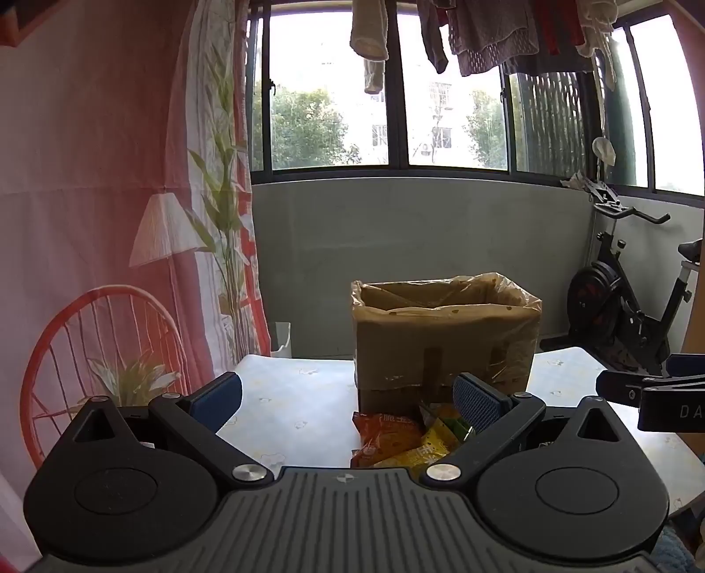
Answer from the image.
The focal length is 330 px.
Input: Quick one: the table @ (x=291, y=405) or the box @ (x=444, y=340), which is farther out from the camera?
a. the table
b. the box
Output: a. the table
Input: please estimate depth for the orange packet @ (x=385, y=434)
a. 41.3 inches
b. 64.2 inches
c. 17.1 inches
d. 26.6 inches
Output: c. 17.1 inches
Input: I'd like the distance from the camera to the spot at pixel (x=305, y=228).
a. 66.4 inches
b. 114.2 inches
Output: a. 66.4 inches
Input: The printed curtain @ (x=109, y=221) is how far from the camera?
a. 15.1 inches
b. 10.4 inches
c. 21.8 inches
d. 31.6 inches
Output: a. 15.1 inches
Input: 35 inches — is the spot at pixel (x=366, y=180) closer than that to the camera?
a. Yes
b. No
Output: b. No
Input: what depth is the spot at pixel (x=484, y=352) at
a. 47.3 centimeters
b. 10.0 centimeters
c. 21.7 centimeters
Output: a. 47.3 centimeters
